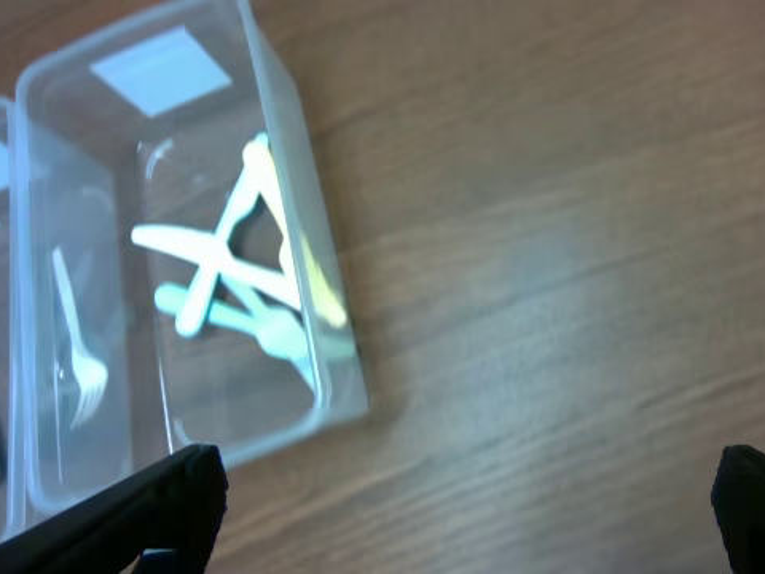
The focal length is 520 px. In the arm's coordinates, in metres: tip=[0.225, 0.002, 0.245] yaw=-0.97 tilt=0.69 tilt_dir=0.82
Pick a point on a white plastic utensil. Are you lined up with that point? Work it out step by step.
White plastic utensil: pixel (88, 367)
Where the gripper would land, going straight down: (530, 428)
Error right in the picture ≈ -0.348 m
Error up in the picture ≈ 0.042 m
Picture right, in the arm's axes = (cos(yaw), sin(yaw)) = (cos(-0.97), sin(-0.97)) = (0.565, -0.825)
Picture up, in the arm's axes = (-sin(yaw), cos(yaw)) = (0.825, 0.565)
Move = error right * picture right + error up * picture up = -0.348 * (0.565, -0.825) + 0.042 * (0.825, 0.565) = (-0.162, 0.311) m
Goal = tip + move = (0.225, 0.002) + (-0.162, 0.311) = (0.063, 0.313) m
Distance to move = sqrt((-0.162)^2 + 0.311^2) = 0.351 m
Lined up (within 0.02 m)? 0.351 >= 0.02, so no
